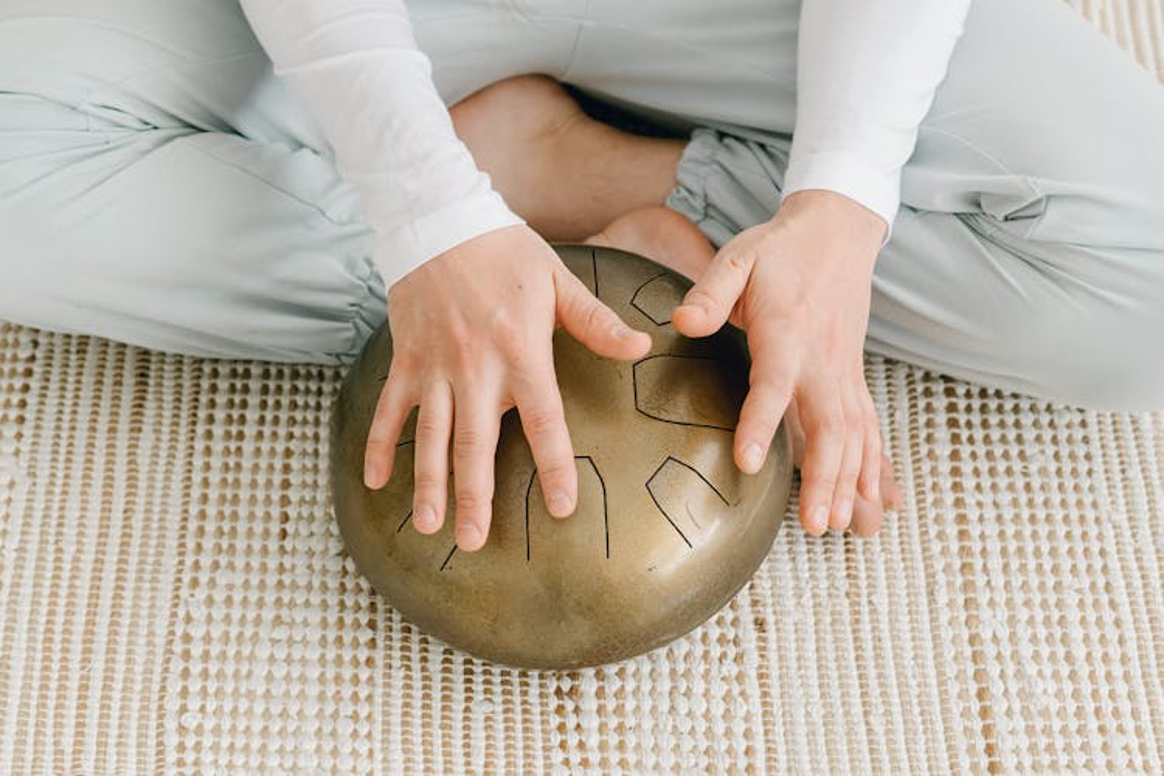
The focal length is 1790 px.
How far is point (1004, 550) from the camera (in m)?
1.156
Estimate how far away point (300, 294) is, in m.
1.108
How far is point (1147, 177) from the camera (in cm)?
105.7
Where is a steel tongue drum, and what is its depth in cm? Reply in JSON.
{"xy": [620, 519], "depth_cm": 94.2}
